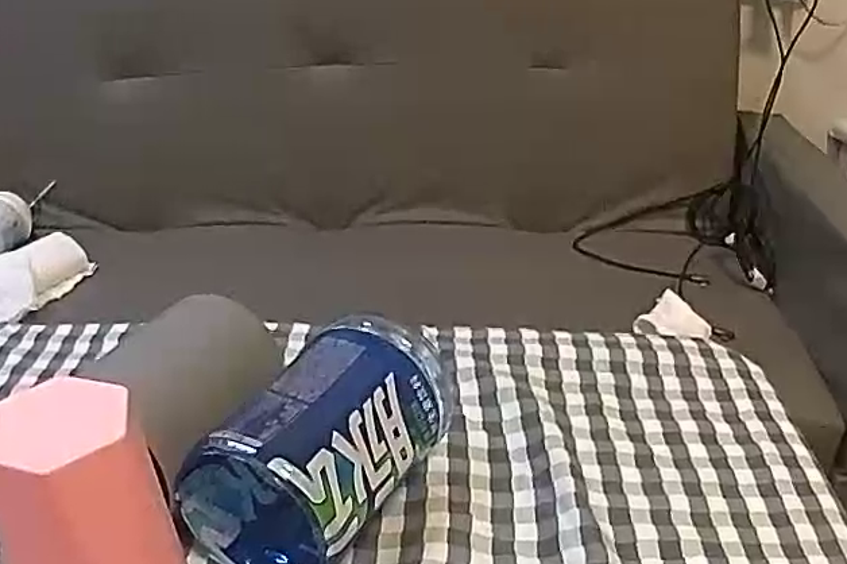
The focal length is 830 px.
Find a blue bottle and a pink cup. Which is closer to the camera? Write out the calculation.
Blue bottle: pixel (274, 495), depth ≈ 27.7 cm
Pink cup: pixel (95, 563), depth ≈ 23.8 cm
Depths: 23.8 < 27.7
Closer: pink cup
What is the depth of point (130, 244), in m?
1.12
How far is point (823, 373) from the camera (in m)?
0.83
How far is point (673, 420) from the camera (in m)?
0.40
